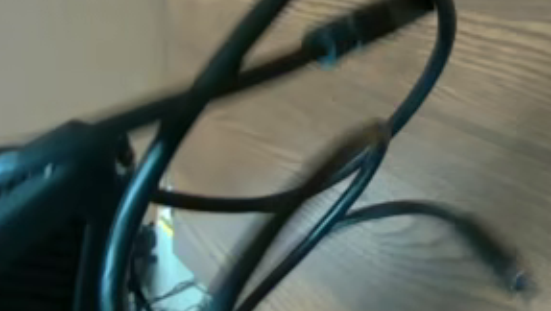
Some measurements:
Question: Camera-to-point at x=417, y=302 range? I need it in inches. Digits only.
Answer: 19.1

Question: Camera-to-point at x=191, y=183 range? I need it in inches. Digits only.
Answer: 34.6

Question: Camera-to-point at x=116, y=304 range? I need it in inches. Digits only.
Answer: 6.5

